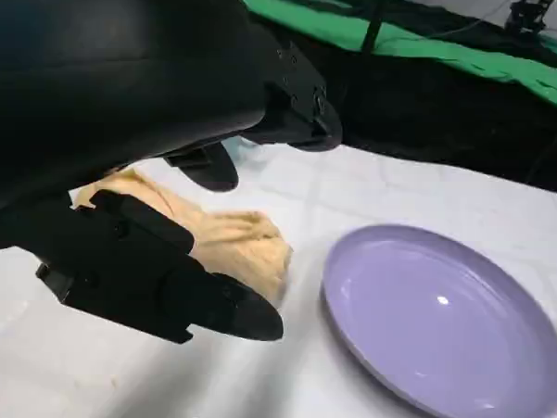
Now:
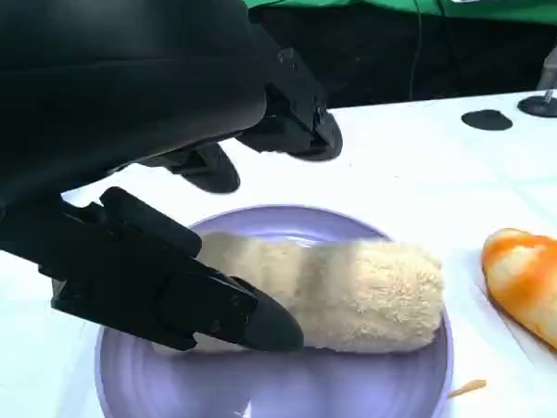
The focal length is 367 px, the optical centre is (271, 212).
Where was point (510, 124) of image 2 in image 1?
out of view
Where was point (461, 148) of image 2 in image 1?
out of view
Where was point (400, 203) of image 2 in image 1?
[520, 271]
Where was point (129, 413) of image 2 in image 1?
[337, 332]
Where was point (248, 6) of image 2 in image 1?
[419, 55]
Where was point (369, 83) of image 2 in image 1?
[494, 156]
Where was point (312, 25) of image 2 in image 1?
[467, 90]
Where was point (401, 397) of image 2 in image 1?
[512, 400]
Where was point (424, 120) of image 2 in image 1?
[549, 211]
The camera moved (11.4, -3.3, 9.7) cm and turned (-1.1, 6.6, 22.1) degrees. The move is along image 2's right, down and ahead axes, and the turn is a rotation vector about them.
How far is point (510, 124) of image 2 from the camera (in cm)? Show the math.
Match in image 1: out of view, so can't triangulate
Depth ≈ 44.0 cm
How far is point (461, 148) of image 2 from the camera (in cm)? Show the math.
Match in image 1: out of view, so can't triangulate
Depth ≈ 40.3 cm
